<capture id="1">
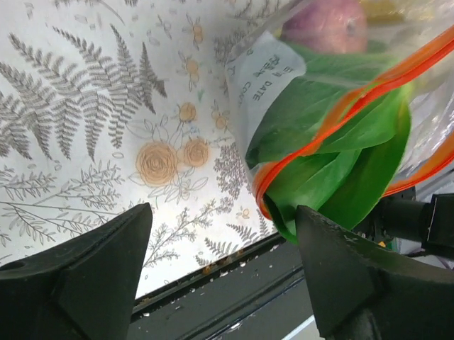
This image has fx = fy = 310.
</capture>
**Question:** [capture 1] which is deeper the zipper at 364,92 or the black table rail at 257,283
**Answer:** black table rail

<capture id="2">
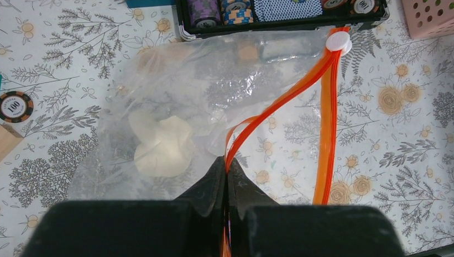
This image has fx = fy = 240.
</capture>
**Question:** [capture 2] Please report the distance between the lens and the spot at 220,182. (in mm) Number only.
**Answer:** 99

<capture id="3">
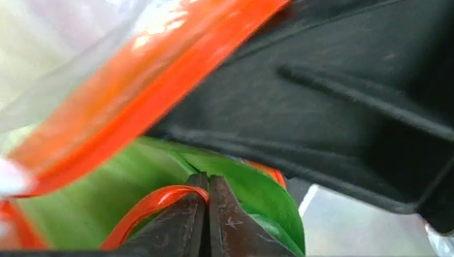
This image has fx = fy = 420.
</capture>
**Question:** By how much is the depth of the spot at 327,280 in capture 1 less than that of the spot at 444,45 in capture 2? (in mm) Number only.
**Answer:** 287

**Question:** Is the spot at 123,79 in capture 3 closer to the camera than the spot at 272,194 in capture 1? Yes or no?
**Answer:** Yes

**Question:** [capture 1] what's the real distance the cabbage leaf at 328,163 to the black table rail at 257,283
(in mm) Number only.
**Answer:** 234

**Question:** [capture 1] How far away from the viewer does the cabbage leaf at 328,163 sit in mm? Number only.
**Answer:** 160

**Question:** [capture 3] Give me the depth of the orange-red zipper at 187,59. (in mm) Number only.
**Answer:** 84

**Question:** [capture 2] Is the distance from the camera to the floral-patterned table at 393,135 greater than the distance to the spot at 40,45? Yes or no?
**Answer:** Yes

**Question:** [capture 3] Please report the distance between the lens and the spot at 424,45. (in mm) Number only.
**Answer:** 98

